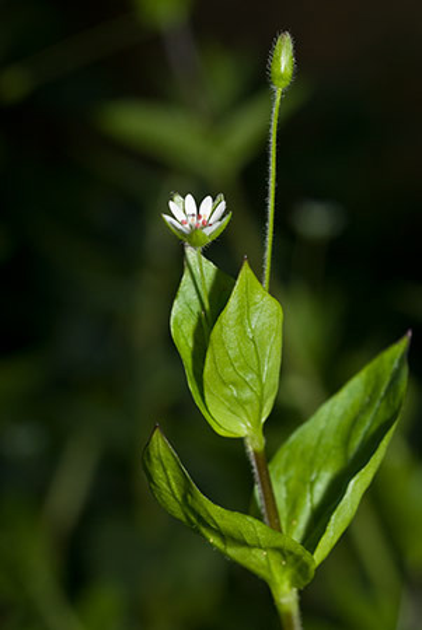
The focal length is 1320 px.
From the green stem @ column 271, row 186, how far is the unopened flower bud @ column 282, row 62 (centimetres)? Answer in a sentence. The 3D distance between the green stem @ column 271, row 186 and the unopened flower bud @ column 282, row 62 comes to 2.0 cm.
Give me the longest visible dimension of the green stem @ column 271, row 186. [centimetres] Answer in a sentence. The length of the green stem @ column 271, row 186 is about 2.8 cm.
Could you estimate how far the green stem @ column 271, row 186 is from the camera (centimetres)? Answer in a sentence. The distance from the camera to the green stem @ column 271, row 186 comes out to 18.0 cm.
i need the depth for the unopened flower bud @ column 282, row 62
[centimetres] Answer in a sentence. From where the picture was taken, the unopened flower bud @ column 282, row 62 is about 18.8 cm away.
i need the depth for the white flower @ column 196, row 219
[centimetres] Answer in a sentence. The white flower @ column 196, row 219 sits 19.3 cm from the camera.
